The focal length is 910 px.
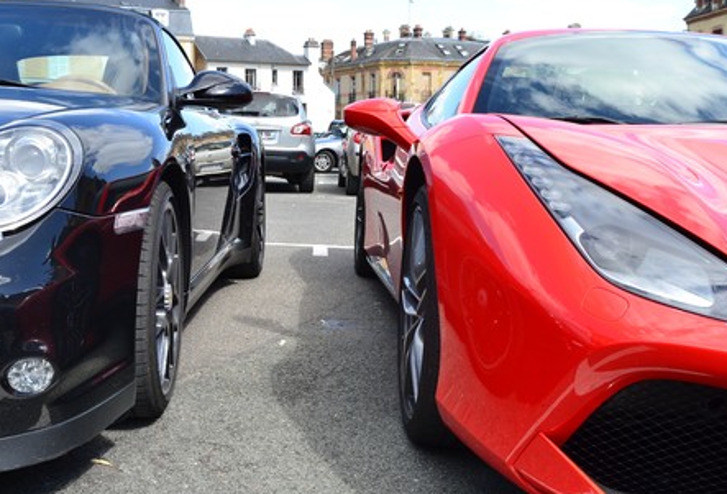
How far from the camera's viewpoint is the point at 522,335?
1874 mm

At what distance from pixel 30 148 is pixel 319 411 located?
1.32 m

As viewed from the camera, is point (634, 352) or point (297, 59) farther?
point (297, 59)

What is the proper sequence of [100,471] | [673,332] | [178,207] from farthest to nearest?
[178,207] > [100,471] > [673,332]

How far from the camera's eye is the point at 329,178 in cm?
2014

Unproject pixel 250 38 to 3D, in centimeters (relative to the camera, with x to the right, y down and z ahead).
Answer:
(-974, -1792, 7797)

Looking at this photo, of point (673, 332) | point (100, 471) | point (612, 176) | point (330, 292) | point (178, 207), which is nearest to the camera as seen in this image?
point (673, 332)

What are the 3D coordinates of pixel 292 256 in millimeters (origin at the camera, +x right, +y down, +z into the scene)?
(-522, 73, 6718)

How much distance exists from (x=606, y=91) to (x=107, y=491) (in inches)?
74.1

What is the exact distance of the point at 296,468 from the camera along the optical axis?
249cm

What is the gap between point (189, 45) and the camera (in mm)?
73209

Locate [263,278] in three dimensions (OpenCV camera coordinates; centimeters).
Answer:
(-63, 20, 573)

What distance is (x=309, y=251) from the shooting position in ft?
23.0

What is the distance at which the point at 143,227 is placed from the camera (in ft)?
8.06

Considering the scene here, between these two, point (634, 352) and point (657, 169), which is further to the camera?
point (657, 169)

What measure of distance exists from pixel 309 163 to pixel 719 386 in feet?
41.5

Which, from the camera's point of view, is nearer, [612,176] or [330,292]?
[612,176]

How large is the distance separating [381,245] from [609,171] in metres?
2.22

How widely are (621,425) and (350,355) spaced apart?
2043mm

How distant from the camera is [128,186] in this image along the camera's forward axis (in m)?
2.40

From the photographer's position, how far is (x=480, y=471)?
2516 millimetres

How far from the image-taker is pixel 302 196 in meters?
13.6

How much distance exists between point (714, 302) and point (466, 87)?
155cm
